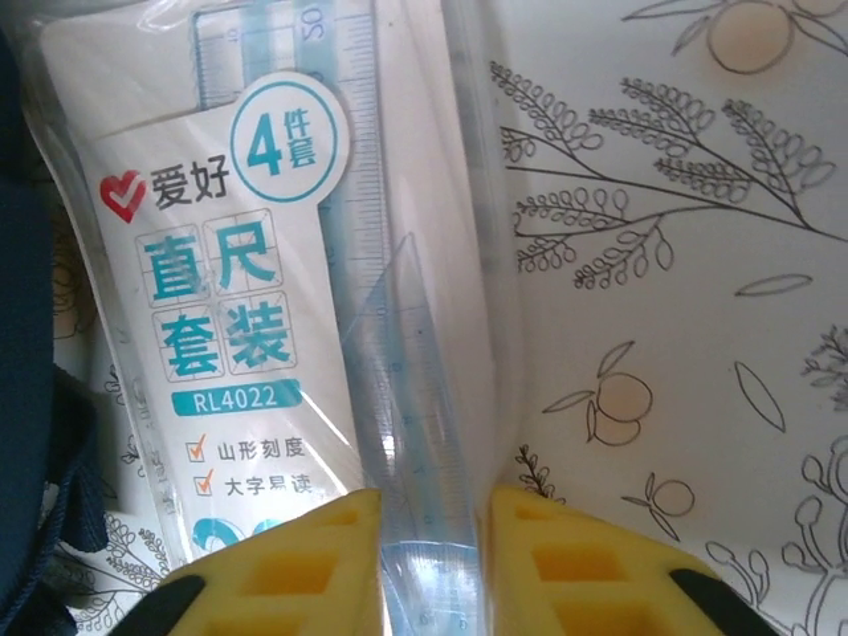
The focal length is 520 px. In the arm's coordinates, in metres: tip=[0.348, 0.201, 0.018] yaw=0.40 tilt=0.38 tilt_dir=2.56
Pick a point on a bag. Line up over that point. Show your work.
Bag: at (20, 437)
Spot straight below the gripper: (436, 509)
Offset right in the picture ≈ -0.069 m
Offset up in the picture ≈ 0.017 m
Picture right, in the arm's axes = (cos(yaw), sin(yaw)) = (cos(0.40), sin(0.40)) = (0.921, 0.389)
Picture up, in the arm's axes = (-sin(yaw), cos(yaw)) = (-0.389, 0.921)
Move = offset right × picture right + offset up × picture up = -0.069 × (0.921, 0.389) + 0.017 × (-0.389, 0.921) = (-0.070, -0.011) m
Goal = tip + move = (0.348, 0.201) + (-0.070, -0.011) = (0.278, 0.190) m
Distance to move = √((-0.070)² + (-0.011)²) = 0.071 m
Lined up before moving (within 0.02 m)? 0.071 ≥ 0.02, so no
